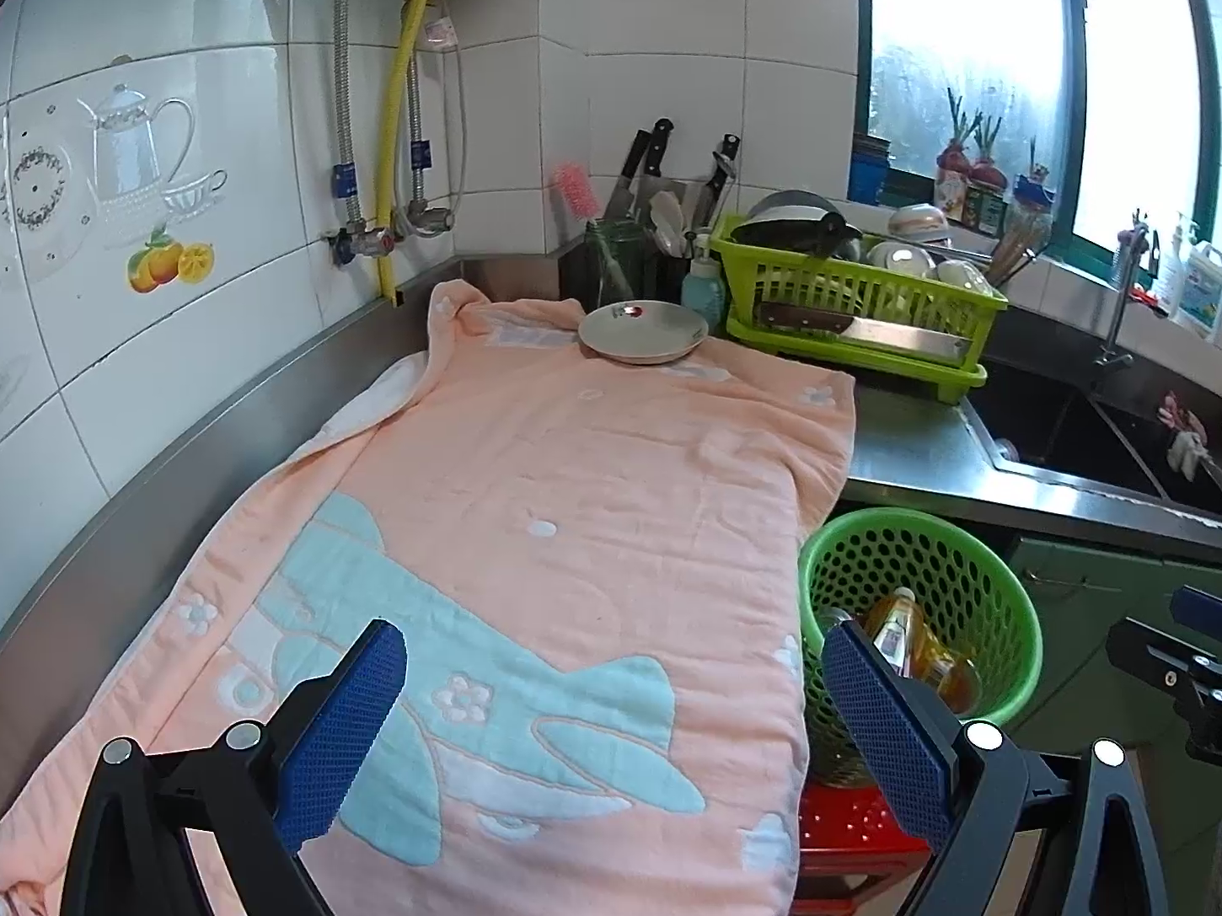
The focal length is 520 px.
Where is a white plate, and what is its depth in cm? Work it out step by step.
Pixel: (642, 335)
Opposite edges: (577, 333), (707, 333)
Apparent size = 707 - 577 = 130 px
Physical size ~ 18.3 cm
Distance from the camera = focal length * physical size / apparent size = 520 * 18.3 / 130 = 73.2 cm
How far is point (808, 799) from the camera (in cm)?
48.9
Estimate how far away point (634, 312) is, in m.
0.781
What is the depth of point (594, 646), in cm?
34.4
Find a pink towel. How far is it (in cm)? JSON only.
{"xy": [527, 542], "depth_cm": 42.2}
